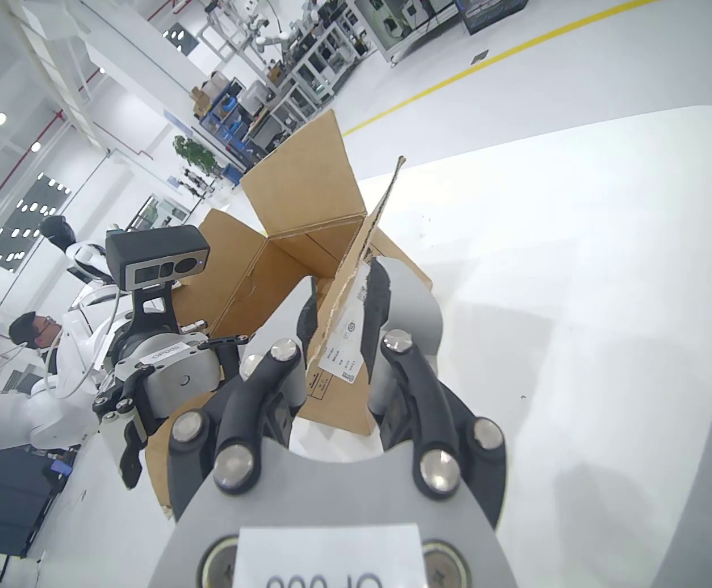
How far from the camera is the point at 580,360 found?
256mm

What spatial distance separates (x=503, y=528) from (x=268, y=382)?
0.932 ft

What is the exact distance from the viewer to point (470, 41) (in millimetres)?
2152

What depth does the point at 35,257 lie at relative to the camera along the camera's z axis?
16.367ft

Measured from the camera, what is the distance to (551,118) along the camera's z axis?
48.54 inches

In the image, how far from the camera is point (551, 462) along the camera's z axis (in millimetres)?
234

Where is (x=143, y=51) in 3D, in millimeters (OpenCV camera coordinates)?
(-3880, -4456, 4284)

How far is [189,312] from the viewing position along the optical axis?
43.6 cm

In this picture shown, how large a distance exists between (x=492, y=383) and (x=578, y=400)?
76mm

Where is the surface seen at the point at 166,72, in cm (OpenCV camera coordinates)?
(-363.2, -423.4, 460.2)

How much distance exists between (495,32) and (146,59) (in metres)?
5.978

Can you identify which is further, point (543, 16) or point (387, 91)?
point (387, 91)

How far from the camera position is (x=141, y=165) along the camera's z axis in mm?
6048

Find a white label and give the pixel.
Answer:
[339,349]

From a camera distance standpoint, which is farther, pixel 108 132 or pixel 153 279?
pixel 108 132

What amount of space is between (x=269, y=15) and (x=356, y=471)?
23.327 ft

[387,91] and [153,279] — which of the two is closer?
[153,279]

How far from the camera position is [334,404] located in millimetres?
299
